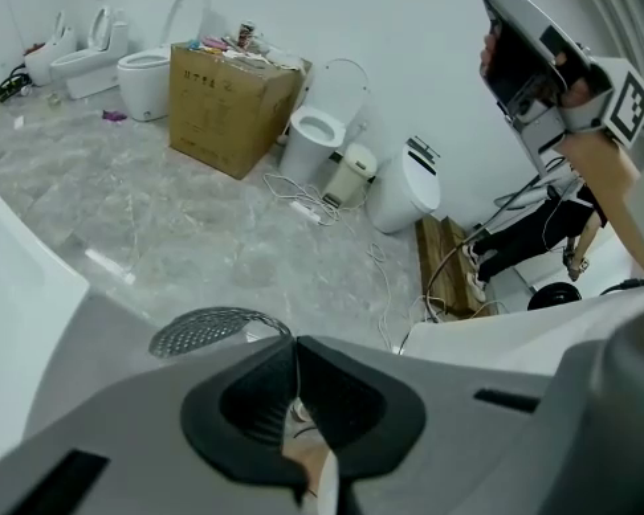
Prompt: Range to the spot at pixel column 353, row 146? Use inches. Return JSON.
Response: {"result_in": 47.9}

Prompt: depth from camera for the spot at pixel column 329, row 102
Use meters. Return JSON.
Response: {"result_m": 1.189}

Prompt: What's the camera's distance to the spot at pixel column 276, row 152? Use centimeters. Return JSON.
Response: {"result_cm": 147.1}

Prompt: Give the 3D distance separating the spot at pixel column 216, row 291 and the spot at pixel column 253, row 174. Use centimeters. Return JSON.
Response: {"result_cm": 85.1}

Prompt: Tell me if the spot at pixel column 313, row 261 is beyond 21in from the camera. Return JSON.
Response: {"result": true}

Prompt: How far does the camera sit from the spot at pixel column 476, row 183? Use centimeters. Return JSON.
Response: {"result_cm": 167.3}

